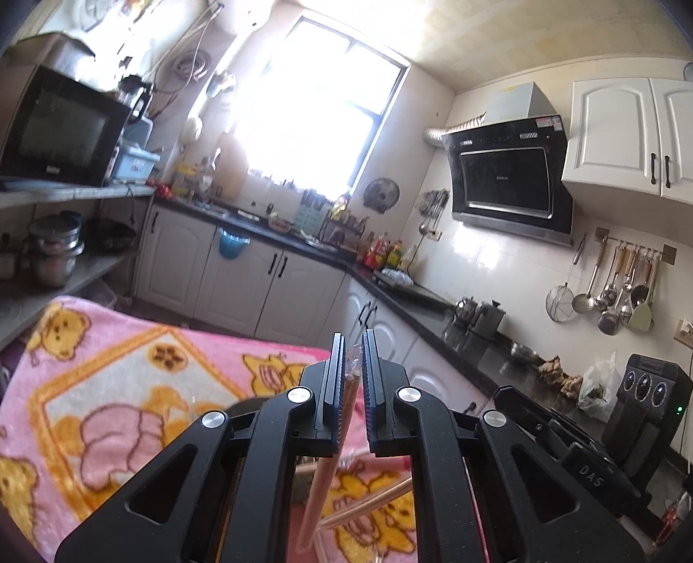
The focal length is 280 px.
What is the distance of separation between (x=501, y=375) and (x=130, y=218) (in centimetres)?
186.6

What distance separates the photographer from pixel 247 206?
1914mm

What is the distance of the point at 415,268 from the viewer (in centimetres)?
201.9

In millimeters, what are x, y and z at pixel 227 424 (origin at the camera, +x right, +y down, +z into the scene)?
(-34, 41, 66)

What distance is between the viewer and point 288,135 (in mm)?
1945

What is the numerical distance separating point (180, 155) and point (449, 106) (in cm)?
240.9

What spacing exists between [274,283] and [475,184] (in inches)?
52.23

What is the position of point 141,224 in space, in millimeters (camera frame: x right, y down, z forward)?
(-1135, -310, 1194)

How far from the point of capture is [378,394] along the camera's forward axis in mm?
81

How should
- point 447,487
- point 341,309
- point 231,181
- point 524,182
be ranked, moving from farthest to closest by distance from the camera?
point 231,181 > point 341,309 > point 524,182 > point 447,487

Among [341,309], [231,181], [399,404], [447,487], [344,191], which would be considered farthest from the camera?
[344,191]

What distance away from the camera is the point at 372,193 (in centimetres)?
213.7

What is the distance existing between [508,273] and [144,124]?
210.2 centimetres

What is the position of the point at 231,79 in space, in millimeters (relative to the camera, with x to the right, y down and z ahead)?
(-824, -1431, 1435)

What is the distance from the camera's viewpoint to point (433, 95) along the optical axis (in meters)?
2.089

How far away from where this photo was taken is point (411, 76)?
1.991m

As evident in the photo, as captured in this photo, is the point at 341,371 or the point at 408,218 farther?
the point at 408,218

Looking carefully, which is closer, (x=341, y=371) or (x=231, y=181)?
(x=341, y=371)

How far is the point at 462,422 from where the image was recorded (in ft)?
0.234

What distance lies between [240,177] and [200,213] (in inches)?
25.05

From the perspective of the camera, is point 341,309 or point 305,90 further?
point 305,90

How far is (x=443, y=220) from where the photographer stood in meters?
1.887

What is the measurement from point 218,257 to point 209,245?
8.5 cm
